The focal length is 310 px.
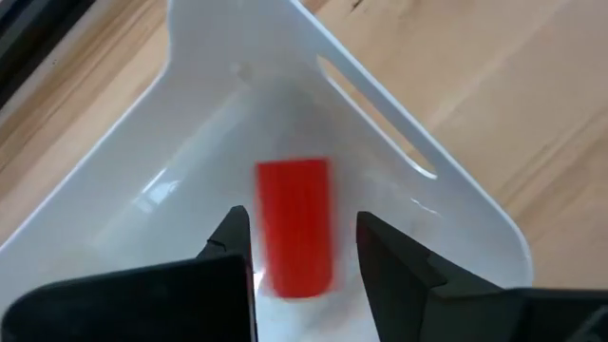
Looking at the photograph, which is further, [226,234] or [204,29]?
[204,29]

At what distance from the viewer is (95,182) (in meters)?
0.172

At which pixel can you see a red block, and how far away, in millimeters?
(295,228), 146 millimeters

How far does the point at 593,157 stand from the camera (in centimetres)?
15.5

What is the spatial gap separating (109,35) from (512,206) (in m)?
0.237

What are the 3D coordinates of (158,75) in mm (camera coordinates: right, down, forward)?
(-81, -54, 168)

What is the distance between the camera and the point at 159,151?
0.556 feet

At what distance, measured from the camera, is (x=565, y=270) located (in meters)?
0.159

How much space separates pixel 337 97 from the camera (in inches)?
6.40

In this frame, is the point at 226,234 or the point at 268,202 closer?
the point at 226,234

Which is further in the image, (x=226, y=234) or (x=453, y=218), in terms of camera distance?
(x=453, y=218)

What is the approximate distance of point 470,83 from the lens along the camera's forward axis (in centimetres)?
15.7

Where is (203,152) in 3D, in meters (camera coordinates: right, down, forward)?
(-0.056, -0.012, 0.168)

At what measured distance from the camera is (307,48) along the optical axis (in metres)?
0.162

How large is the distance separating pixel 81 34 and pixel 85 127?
0.170 ft

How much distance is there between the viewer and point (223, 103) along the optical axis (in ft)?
0.545

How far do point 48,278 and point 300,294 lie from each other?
0.490 ft

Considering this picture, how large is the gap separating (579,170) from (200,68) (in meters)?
0.205
